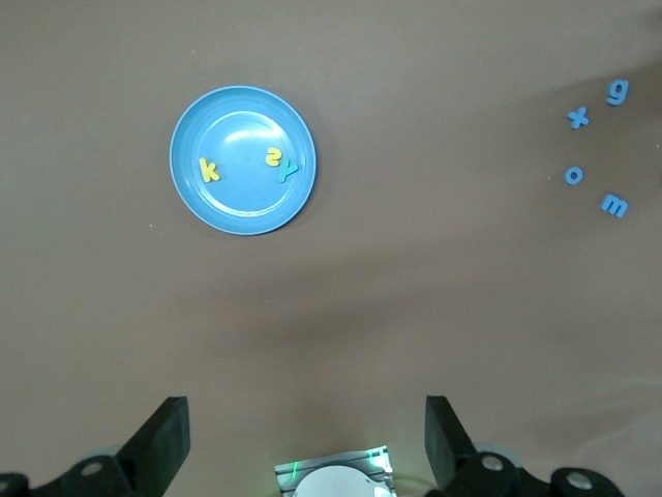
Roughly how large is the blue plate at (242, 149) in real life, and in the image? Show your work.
Physical span ≈ 19.8 cm
Opposite edges: (243, 86), (243, 234)
Span in pixels = 234 - 86 = 148 px
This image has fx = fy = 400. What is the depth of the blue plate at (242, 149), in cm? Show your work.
Distance = focal length × physical span / span in pixels = 400 × 19.8 / 148 = 53.5 cm
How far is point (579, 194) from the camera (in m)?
0.592
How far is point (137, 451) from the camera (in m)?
0.115
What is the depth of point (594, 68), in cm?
55.4
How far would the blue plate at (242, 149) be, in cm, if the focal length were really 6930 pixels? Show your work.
Distance = focal length × physical span / span in pixels = 6930 × 19.8 / 148 = 927.1 cm
